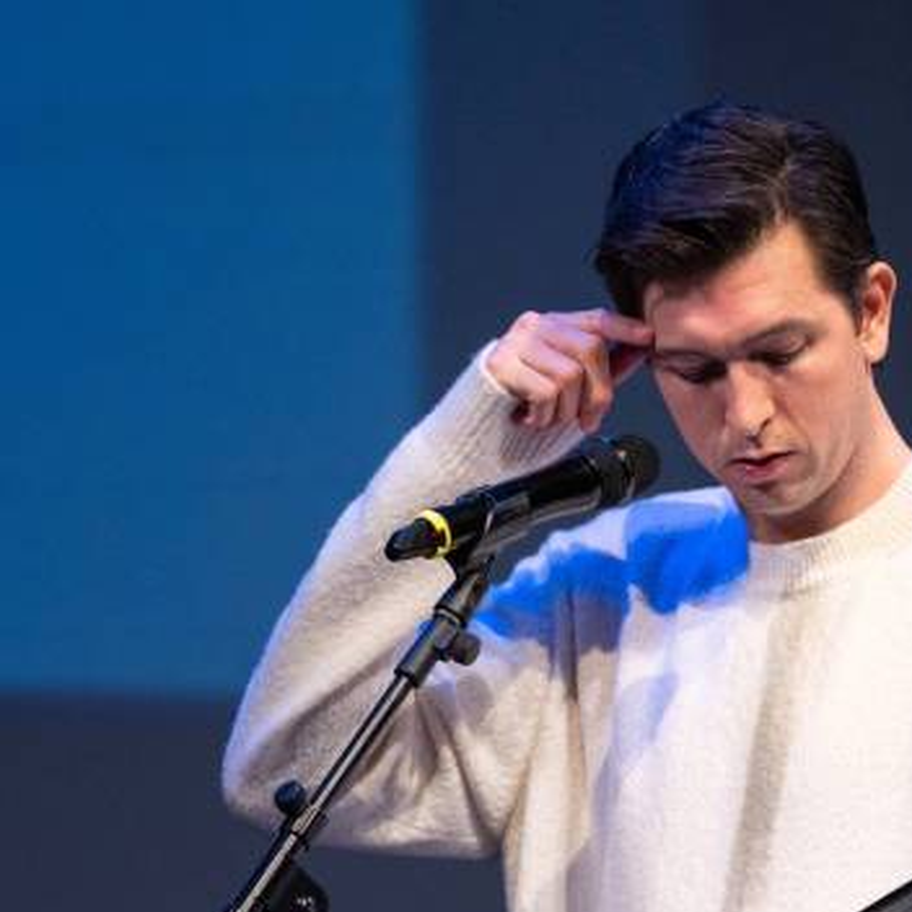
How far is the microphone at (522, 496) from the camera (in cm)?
763.4
